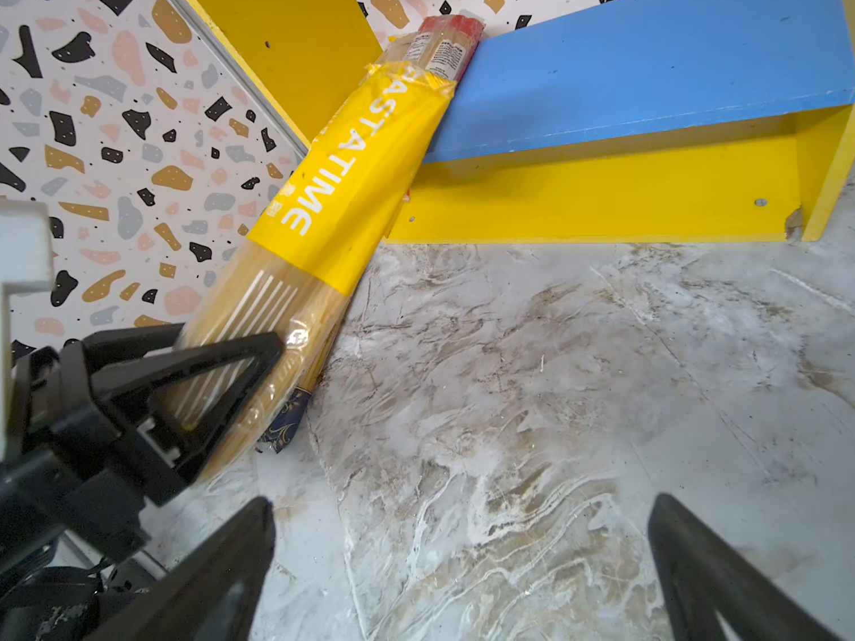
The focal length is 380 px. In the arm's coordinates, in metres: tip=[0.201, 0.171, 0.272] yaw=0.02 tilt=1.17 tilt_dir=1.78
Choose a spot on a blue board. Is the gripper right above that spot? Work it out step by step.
Blue board: at (729, 44)
Where the gripper would land: (605, 578)
Error right in the image ≈ 0.192 m
Error up in the image ≈ 0.318 m
Image right, in the arm's axes = (cos(yaw), sin(yaw)) = (cos(0.02), sin(0.02)) = (1.000, 0.020)
Image up, in the arm's axes = (-sin(yaw), cos(yaw)) = (-0.020, 1.000)
Move = error right × image right + error up × image up = 0.192 × (1.000, 0.020) + 0.318 × (-0.020, 1.000) = (0.186, 0.322) m
Target = tip + move = (0.201, 0.171) + (0.186, 0.322) = (0.387, 0.493) m
Length of the move = √(0.186² + 0.322²) = 0.372 m
Lined up (within 0.02 m)? 0.372 ≥ 0.02, so no
